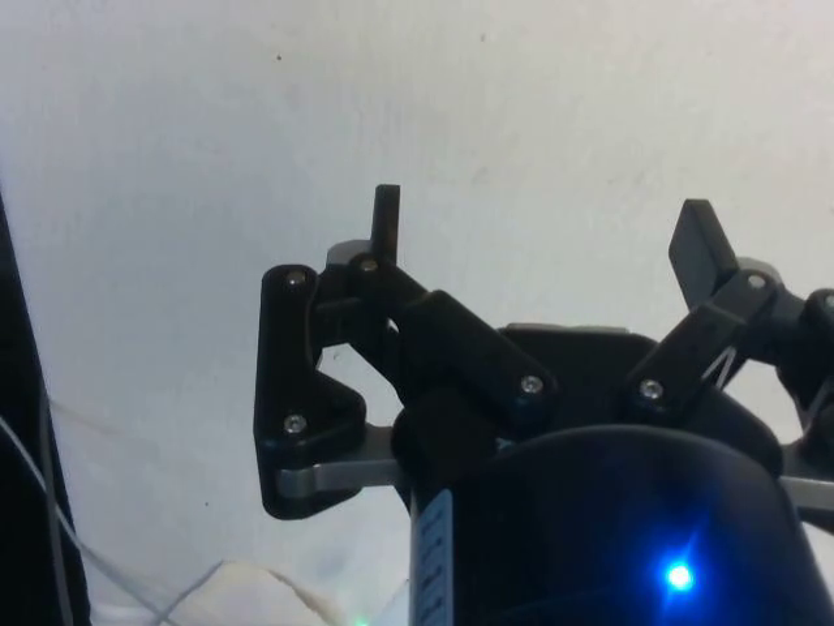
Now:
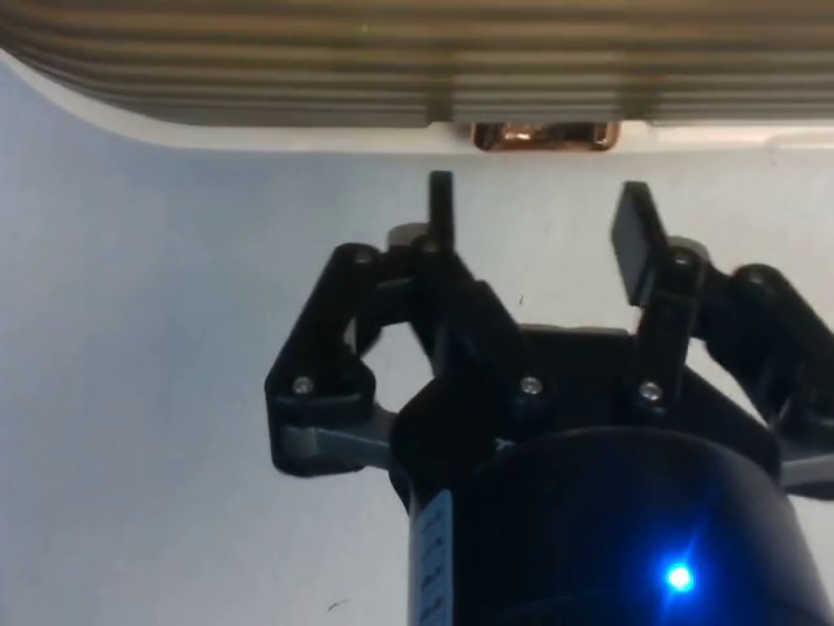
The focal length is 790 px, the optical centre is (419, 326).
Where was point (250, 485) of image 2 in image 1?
[249, 241]
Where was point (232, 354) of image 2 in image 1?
[216, 109]
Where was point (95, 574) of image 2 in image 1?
[123, 329]
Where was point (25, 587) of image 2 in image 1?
[64, 343]
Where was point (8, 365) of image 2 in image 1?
[17, 130]
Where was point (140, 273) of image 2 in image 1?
[120, 29]
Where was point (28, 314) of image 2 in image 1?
[27, 78]
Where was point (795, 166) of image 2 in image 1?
out of view
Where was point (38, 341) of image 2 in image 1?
[39, 104]
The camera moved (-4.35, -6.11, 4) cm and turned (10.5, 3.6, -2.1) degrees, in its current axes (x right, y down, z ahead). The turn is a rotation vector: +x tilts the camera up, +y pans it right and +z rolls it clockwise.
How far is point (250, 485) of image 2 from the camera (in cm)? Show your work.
Same point in image 1: (249, 241)
Lens distortion: small
Corrected for the turn = (249, 241) rotated by (-10.5, -3.6, 2.1) degrees = (198, 379)
Disparity in y = 379 - 485 = -106 px
Pixels from centre = 379 - 326 = 53 px
Depth = (focal length * move down - pixels from centre * move ahead) / disparity = (790 * (-6.11) - 53 * 4) / (-106) = (-4826.9 - 212) / (-106) = -5038.9 / (-106) = 47.5 cm
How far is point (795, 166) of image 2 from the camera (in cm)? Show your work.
Same point in image 1: out of view, so can't triangulate
Depth by eye ~ 39.7 cm
